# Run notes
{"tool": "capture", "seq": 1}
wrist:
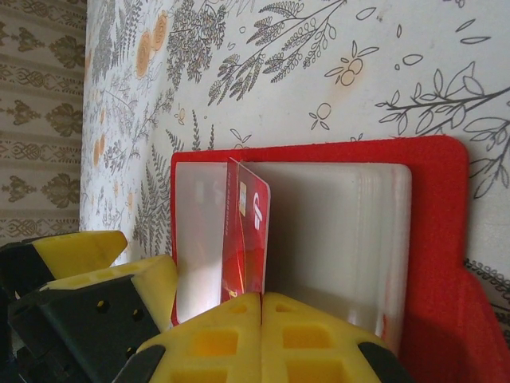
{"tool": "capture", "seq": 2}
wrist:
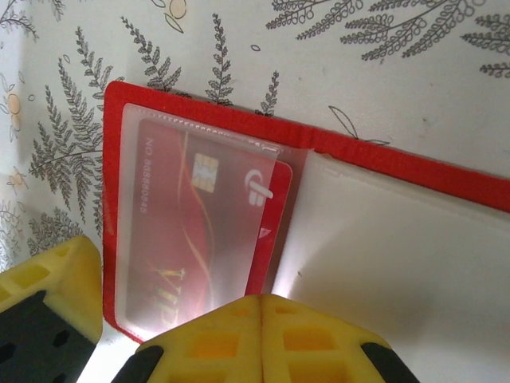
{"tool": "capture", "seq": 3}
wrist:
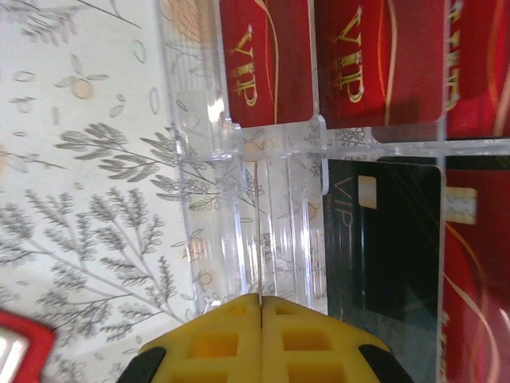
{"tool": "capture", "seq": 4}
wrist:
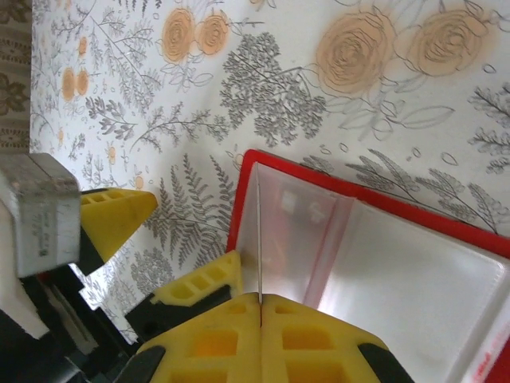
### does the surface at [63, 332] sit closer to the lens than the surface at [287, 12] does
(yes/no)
Yes.

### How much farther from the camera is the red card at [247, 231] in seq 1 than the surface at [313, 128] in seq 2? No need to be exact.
2 centimeters.

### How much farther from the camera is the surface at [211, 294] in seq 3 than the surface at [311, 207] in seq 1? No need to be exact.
9 centimeters.

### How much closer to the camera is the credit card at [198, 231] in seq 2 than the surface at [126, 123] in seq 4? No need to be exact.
18 centimeters.

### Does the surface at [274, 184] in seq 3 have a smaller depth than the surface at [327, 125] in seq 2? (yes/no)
No.

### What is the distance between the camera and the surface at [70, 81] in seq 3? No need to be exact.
15 centimeters.

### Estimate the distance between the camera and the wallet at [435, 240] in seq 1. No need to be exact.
7 centimeters.

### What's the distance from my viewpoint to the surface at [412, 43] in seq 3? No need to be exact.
9 centimeters.

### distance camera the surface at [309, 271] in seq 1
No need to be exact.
9 centimeters.

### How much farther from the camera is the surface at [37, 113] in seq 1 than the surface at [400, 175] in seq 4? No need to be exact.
45 centimeters.

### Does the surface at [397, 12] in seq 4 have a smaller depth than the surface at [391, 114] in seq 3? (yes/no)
No.

